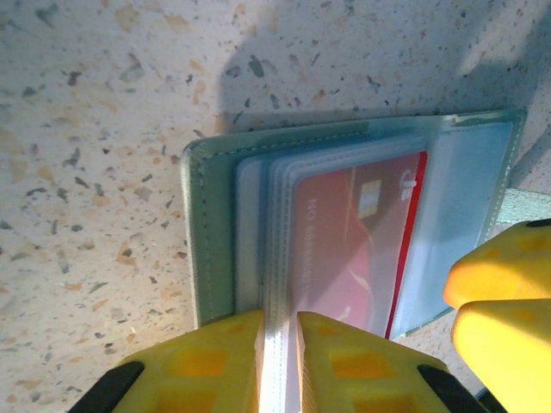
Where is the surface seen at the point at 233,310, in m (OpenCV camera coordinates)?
(-0.011, 0.028, 0.091)

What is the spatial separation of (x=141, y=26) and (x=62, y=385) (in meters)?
0.081

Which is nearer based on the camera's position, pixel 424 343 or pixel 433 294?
pixel 433 294

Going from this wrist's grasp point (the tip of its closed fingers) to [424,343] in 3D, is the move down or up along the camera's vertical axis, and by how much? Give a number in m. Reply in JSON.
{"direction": "down", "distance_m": 0.046}

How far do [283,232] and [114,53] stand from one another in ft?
0.169

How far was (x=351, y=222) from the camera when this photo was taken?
0.096m

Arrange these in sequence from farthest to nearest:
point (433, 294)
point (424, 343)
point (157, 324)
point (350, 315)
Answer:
point (424, 343) → point (433, 294) → point (350, 315) → point (157, 324)

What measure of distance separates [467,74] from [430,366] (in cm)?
10.9

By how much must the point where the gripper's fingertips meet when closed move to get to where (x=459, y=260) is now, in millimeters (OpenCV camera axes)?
(60, -16, 18)

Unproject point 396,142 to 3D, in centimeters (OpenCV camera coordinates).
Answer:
(3.6, -1.9, 9.9)

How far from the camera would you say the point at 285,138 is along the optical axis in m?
0.086

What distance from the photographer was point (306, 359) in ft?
0.216

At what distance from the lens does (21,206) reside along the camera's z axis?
60 millimetres

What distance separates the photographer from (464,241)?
0.167 m

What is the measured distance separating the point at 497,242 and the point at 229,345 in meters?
0.097

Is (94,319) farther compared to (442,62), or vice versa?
(442,62)

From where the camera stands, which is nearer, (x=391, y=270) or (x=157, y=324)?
(x=157, y=324)

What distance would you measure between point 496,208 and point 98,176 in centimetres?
19.0

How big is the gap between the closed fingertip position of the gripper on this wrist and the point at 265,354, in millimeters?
12

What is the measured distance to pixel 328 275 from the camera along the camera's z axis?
0.098 meters

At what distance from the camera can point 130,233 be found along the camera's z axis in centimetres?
7.4

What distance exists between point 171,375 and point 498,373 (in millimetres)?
80

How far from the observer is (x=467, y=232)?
6.55 inches

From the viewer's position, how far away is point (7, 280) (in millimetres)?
63

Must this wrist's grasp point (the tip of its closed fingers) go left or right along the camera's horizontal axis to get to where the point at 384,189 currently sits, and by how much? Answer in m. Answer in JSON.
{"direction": "right", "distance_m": 0.032}

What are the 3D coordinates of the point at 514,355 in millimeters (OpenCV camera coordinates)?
(58, 36, 80)

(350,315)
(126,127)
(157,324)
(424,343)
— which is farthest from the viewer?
(424,343)
